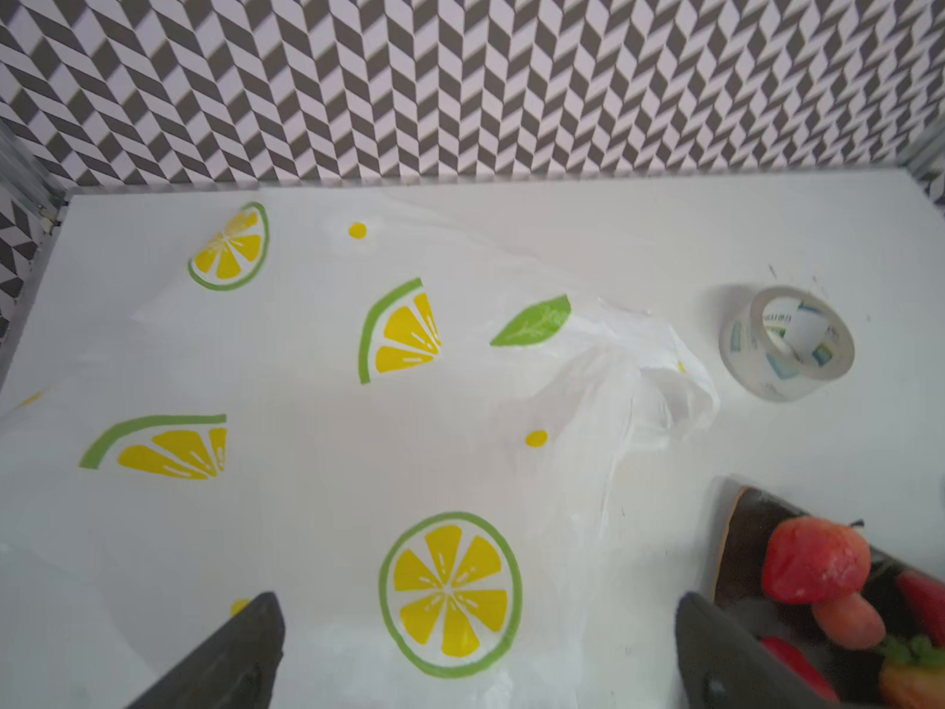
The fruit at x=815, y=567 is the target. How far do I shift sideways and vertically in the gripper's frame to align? 275 millimeters right and 169 millimeters down.
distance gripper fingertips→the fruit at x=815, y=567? About 355 millimeters.
